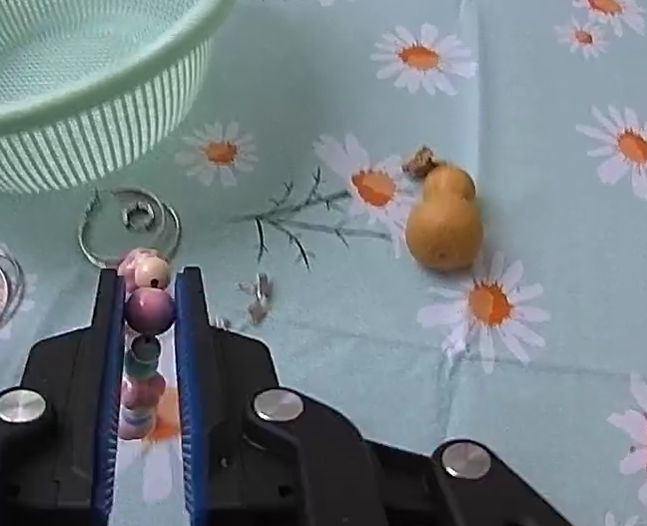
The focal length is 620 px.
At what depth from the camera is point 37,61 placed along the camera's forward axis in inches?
12.50

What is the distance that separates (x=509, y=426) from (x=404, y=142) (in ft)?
0.473

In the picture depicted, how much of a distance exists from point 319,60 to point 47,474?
294 millimetres

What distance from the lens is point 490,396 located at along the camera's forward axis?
0.224m

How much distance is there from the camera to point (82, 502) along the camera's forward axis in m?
0.068

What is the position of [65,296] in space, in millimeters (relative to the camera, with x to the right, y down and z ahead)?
(-105, 16, 239)

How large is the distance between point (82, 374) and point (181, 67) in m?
0.188

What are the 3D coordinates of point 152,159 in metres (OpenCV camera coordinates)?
(-0.082, -0.050, 0.284)

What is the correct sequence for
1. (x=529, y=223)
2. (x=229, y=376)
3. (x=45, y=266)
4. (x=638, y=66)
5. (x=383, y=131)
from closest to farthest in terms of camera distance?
(x=229, y=376) < (x=45, y=266) < (x=529, y=223) < (x=383, y=131) < (x=638, y=66)

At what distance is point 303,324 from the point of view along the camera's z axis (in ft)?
0.783

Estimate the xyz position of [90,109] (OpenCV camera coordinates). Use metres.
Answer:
(-0.082, -0.054, 0.200)

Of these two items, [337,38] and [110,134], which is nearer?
[110,134]

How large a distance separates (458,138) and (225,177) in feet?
0.383

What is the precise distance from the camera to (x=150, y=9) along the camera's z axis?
33.2cm

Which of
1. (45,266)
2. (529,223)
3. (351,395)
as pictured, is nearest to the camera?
(351,395)

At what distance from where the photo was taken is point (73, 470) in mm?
72

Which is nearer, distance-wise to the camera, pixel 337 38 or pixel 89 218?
pixel 89 218

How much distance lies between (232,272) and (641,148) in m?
0.223

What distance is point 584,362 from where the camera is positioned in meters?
0.232

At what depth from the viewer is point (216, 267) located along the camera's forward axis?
252mm

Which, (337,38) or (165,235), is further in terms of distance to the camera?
(337,38)

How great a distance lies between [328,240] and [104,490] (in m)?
0.195

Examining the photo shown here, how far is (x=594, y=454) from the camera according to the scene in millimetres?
211
